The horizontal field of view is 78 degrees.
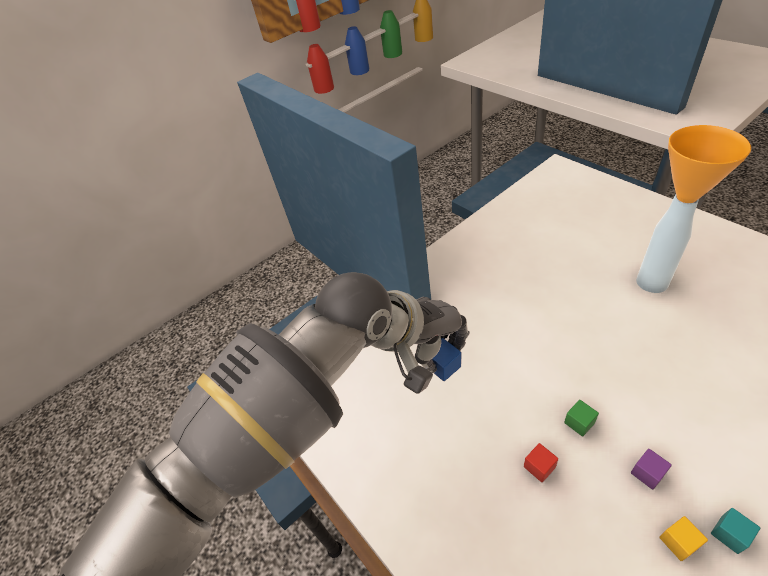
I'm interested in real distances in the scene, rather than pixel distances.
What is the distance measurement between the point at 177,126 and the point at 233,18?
1.404ft

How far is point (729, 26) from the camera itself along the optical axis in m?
2.459

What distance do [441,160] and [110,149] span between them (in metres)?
1.654

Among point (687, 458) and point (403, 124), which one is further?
point (403, 124)

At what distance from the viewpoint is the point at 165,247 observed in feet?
6.318

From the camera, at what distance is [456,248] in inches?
41.03

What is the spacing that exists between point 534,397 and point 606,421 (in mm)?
111

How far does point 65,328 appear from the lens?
5.974ft

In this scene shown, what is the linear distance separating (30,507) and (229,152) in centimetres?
144.9

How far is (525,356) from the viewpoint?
0.834 meters

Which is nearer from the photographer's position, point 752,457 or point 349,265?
point 752,457

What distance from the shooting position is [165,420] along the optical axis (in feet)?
5.783

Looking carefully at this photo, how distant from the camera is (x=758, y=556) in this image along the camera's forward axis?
59.4 centimetres

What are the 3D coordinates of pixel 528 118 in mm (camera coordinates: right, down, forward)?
(866, -1016, 2825)

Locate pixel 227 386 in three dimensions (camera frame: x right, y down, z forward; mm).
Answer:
(-119, 75, 359)

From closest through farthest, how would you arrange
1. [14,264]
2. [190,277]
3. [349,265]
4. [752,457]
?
[752,457] < [349,265] < [14,264] < [190,277]

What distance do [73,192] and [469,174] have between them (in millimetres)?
1799

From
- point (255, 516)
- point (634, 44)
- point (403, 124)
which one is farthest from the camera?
point (403, 124)

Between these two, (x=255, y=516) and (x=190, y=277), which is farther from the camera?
(x=190, y=277)

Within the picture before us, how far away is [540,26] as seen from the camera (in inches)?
72.29

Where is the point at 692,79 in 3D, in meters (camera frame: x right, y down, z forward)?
(0.818, -0.553, 1.251)

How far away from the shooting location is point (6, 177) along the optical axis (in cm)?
146.1

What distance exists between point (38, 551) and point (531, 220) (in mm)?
1798
